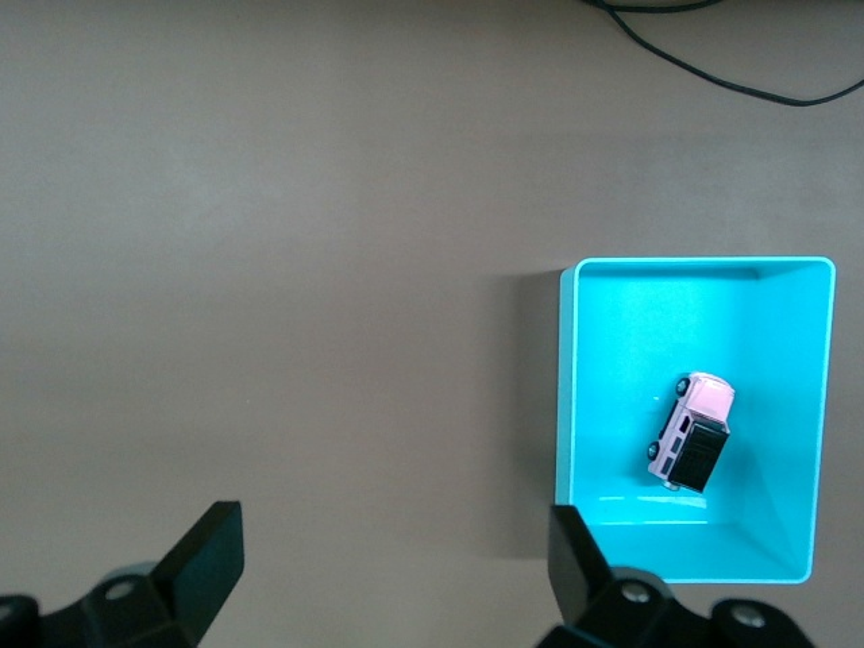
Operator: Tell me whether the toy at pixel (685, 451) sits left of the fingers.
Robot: no
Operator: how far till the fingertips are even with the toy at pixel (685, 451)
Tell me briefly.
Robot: Estimated 341mm.
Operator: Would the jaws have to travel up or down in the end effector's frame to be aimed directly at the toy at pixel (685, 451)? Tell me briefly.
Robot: It's down.
